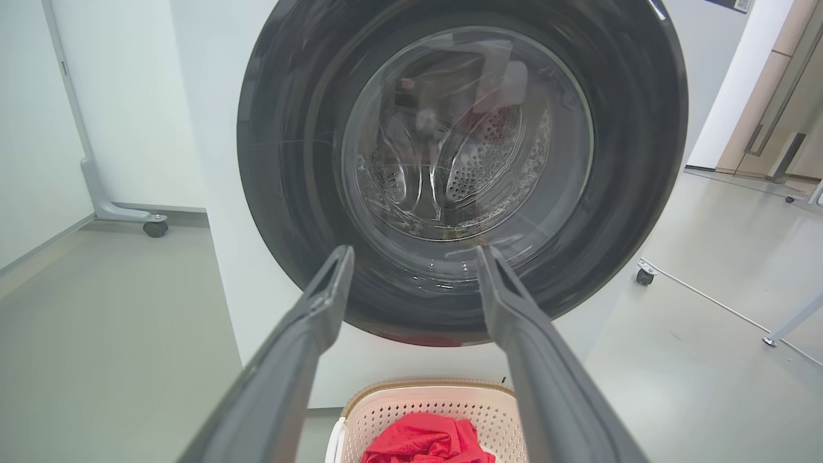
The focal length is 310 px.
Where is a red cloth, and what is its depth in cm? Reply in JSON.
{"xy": [427, 438], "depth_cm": 45.4}
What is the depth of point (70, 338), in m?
0.620
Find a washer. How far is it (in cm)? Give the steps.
Position in the image: (424, 129)
Edges: (209, 205), (667, 196)
Span in the image = √((667 − 209)² + (205 − 196)²) = 458 px
True span ≈ 56.2 cm
Depth = focal length × true span ÷ span in the image = 310 × 56.2 ÷ 458 = 38.0 cm
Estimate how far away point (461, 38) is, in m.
0.299
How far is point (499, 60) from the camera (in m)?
0.320
